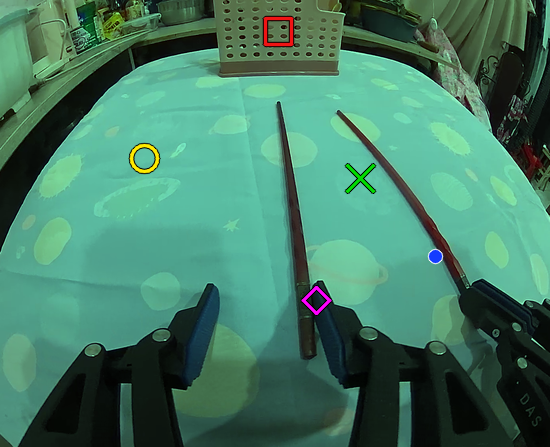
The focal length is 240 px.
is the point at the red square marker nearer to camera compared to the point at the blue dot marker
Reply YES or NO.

NO.

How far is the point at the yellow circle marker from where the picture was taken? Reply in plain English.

It's 19 centimeters away.

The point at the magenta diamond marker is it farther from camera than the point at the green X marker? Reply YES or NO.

NO.

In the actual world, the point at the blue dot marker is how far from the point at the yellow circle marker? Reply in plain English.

25 centimeters

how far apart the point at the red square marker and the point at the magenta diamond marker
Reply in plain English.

It's about 33 centimeters.

